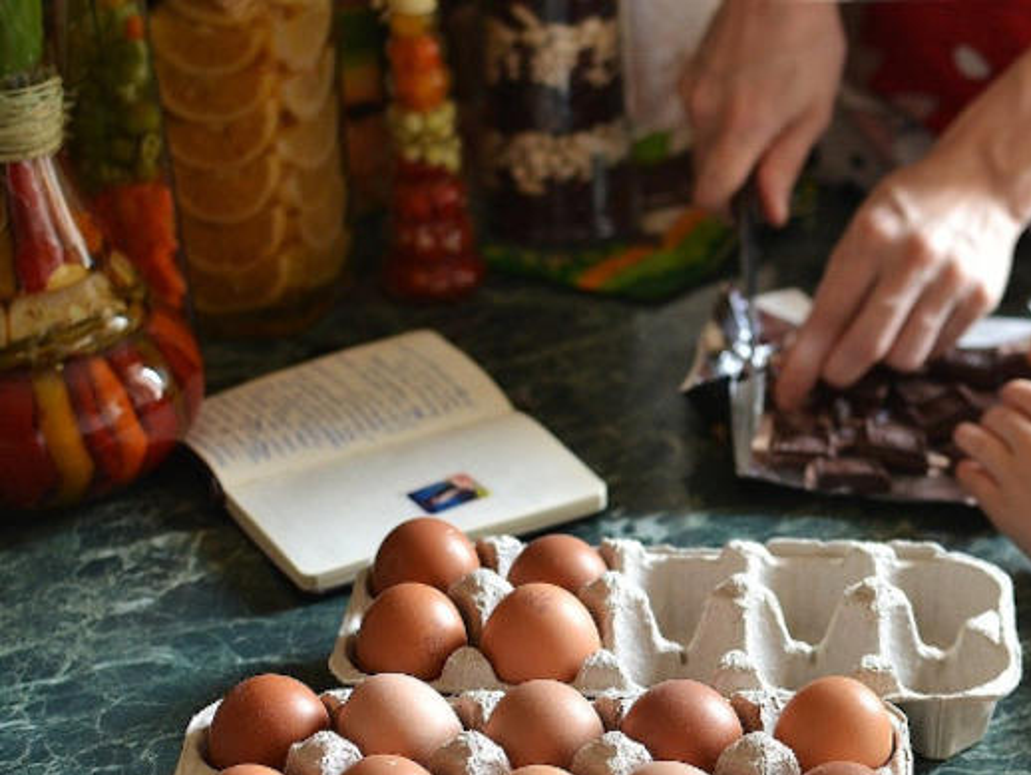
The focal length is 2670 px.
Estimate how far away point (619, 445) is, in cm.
123.1
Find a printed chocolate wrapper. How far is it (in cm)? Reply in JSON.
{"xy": [860, 415], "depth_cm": 121.5}
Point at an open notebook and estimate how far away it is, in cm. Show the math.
Pixel: (383, 455)
Opposite edges: (188, 443), (606, 487)
Size in pixels = √((606 − 188)² + (487 − 443)²) = 420 px
Actual size ≈ 18.9 cm
Depth = focal length × actual size ÷ size in pixels = 2670 × 18.9 ÷ 420 = 120.1 cm
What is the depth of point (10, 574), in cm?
112.1
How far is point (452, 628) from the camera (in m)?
1.01
